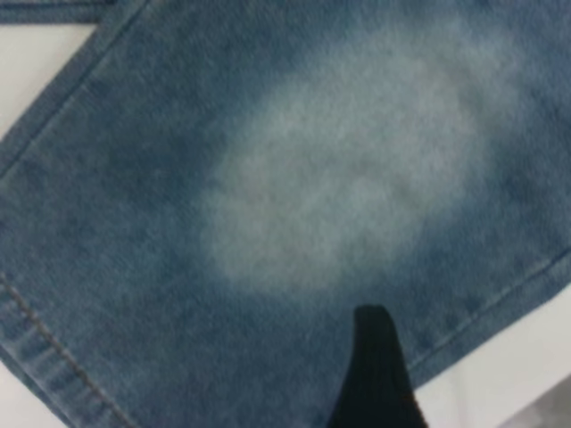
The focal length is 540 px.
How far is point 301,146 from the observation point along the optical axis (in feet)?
0.767

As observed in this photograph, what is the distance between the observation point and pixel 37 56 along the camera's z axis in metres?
0.219

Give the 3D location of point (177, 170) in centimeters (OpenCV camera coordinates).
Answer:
(-4.8, -2.1, 22.9)

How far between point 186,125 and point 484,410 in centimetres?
19.0

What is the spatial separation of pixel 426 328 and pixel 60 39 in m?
0.198

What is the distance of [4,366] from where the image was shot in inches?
9.21

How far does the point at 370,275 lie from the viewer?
0.800 feet

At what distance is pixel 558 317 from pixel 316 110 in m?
0.150

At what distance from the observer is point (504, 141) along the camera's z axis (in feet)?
0.783

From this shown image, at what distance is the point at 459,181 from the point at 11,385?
21.2 cm

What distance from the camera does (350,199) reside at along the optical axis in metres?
0.241

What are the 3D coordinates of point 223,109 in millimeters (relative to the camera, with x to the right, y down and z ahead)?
(-28, -46, 227)

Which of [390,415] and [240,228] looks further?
[240,228]

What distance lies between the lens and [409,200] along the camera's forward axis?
0.243 metres

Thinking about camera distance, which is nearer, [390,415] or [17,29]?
[390,415]

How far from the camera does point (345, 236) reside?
0.796ft

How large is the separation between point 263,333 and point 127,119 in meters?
0.108

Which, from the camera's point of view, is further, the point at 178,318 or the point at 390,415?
the point at 178,318

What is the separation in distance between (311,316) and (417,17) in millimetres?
135

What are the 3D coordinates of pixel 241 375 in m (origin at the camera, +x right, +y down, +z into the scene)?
(-0.022, 0.068, 0.240)

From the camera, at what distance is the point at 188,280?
23.4 cm
